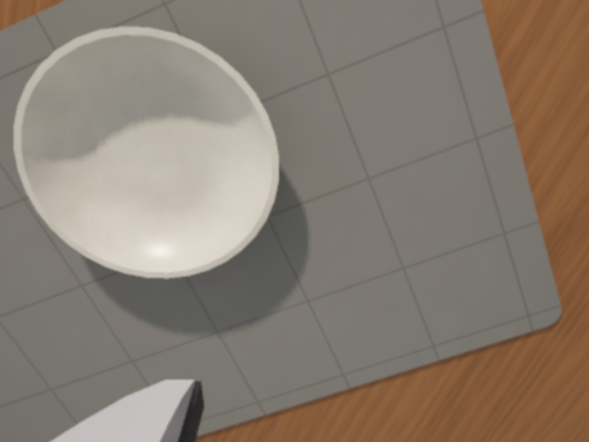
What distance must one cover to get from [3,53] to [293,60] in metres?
0.126

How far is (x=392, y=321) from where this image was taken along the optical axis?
0.303 m

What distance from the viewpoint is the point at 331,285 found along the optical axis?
294 mm

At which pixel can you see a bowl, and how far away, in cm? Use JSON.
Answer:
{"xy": [146, 152], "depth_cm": 26.2}

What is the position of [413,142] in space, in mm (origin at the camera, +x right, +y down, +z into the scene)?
(55, -36, 261)

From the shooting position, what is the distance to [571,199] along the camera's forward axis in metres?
0.273

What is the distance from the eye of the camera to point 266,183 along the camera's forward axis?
0.819ft

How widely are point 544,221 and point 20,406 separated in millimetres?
309

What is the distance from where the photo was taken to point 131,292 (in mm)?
299

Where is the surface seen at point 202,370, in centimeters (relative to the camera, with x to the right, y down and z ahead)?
(-5.2, 8.4, 32.0)

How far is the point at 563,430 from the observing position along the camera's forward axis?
33.6 centimetres

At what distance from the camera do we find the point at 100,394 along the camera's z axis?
1.081 feet

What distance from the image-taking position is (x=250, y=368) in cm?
31.9
